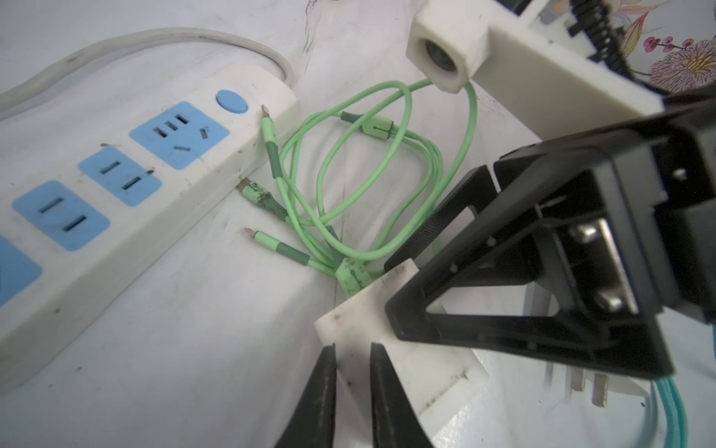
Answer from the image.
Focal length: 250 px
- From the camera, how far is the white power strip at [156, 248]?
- 120 mm
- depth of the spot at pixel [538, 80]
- 88 mm
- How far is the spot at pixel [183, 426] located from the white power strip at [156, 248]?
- 72 mm
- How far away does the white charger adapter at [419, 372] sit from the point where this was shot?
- 97 mm
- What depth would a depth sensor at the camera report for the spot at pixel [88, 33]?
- 176 mm
